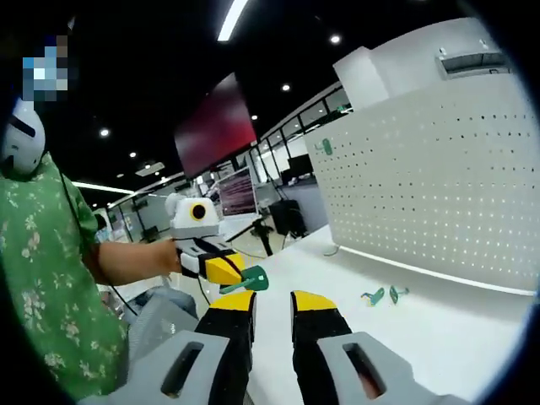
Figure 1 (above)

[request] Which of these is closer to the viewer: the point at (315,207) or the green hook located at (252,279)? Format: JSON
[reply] {"answer": "green hook located at (252,279)"}
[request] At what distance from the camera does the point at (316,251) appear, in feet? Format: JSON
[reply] {"answer_ft": 1.9}
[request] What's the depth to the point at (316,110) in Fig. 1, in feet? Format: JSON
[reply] {"answer_ft": 12.6}
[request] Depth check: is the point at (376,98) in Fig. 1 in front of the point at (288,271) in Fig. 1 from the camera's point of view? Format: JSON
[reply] {"answer": false}
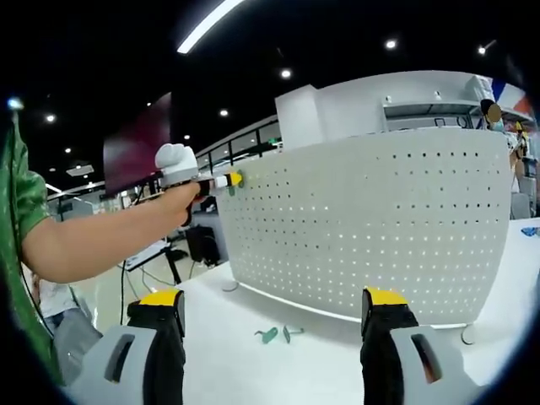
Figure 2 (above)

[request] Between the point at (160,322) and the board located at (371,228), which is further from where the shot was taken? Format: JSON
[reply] {"answer": "board located at (371,228)"}
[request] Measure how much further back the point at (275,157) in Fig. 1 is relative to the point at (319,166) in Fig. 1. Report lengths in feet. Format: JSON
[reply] {"answer_ft": 16.3}
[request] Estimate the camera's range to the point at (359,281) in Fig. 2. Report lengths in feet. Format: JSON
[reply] {"answer_ft": 1.0}
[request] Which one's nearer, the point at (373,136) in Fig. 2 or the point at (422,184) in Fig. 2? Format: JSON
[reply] {"answer": "point at (422,184) in Fig. 2"}
